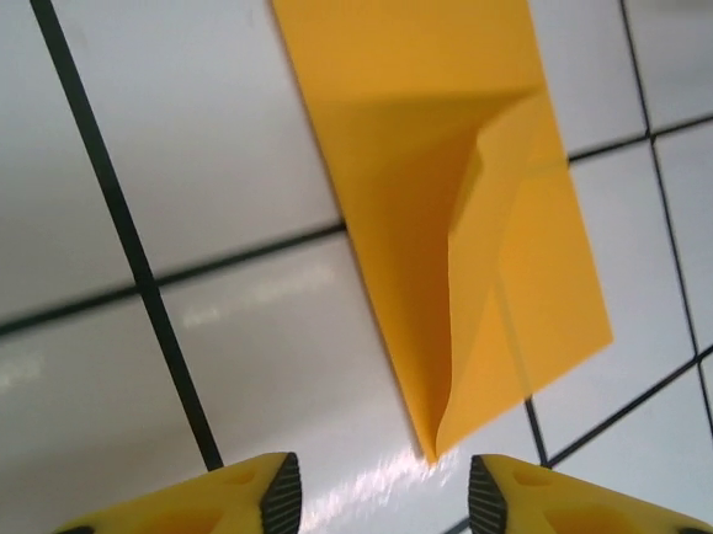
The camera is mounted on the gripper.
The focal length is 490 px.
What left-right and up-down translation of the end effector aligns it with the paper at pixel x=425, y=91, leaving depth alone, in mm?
right by 12; up by 63
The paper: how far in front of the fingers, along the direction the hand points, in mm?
92
